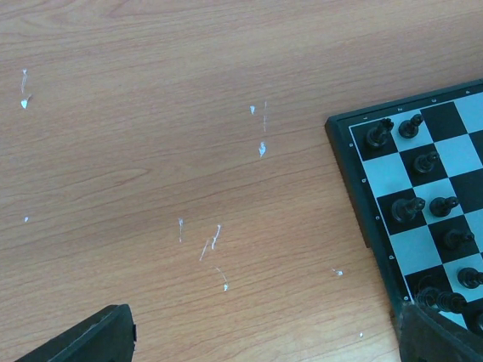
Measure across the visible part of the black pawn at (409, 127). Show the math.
Physical span ≈ 2.2 cm
Edges: (399, 133), (422, 121)
Span in the image = √((422 − 399)² + (133 − 121)²) = 26 px
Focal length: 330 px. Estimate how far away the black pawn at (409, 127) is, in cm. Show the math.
Depth = focal length × physical span ÷ span in the image = 330 × 2.2 ÷ 26 = 27.9 cm
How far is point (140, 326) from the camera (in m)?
0.26
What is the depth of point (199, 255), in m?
0.27
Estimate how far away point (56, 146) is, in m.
0.29
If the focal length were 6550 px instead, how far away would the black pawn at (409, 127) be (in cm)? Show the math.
Depth = focal length × physical span ÷ span in the image = 6550 × 2.2 ÷ 26 = 554.2 cm
